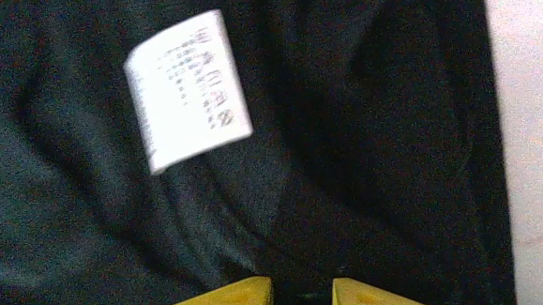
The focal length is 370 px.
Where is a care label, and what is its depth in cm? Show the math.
Location: (188, 89)
Endpoints: (168, 27), (202, 152)
Size in pixels = √((202 - 168)² + (152 - 27)²) = 130 px
Physical size ≈ 2.9 cm
Depth = focal length · physical size / size in pixels = 370 · 2.9 / 130 = 8.3 cm
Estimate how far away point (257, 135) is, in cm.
8.4
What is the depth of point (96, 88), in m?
0.102
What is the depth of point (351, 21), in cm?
8.5
